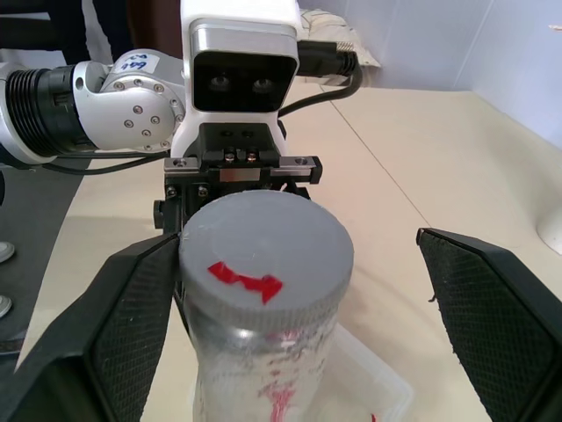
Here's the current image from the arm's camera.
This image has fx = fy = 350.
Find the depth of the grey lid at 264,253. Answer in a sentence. The grey lid at 264,253 is at a depth of 0.094 metres.
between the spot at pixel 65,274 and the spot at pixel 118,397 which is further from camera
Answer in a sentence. Of the spot at pixel 65,274 and the spot at pixel 118,397, the more distant from the viewpoint is the spot at pixel 65,274.
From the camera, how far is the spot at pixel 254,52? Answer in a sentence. The estimated depth of the spot at pixel 254,52 from the camera is 0.127 metres.
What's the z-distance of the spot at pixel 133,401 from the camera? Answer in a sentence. Relative to the camera, the spot at pixel 133,401 sits at a depth of 0.068 metres.
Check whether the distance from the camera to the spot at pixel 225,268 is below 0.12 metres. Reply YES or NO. YES
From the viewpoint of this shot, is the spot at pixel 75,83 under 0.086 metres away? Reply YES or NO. NO
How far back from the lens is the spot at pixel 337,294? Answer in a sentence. The estimated depth of the spot at pixel 337,294 from the camera is 0.089 metres.
